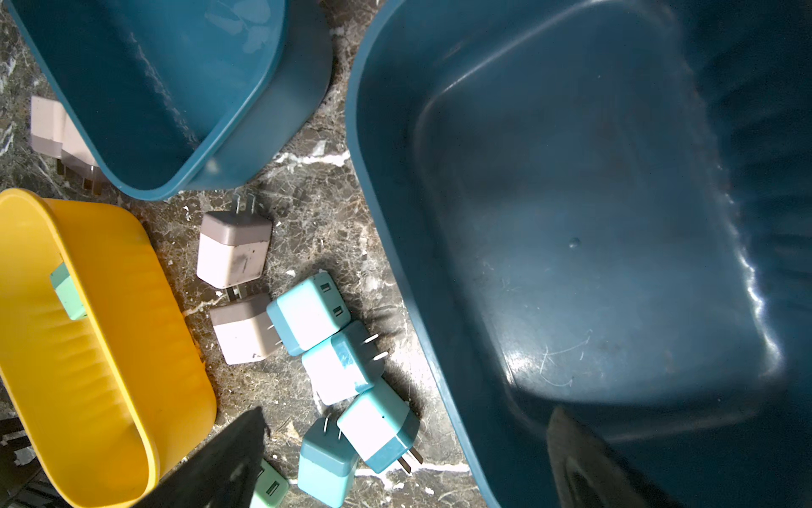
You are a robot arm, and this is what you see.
| hand lateral shift for the light blue plug at x=308, y=313 | 2.6 inches to the left |
| depth at the yellow tray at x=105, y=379 | 11.9 inches |
| the yellow tray left or right of hand | Left |
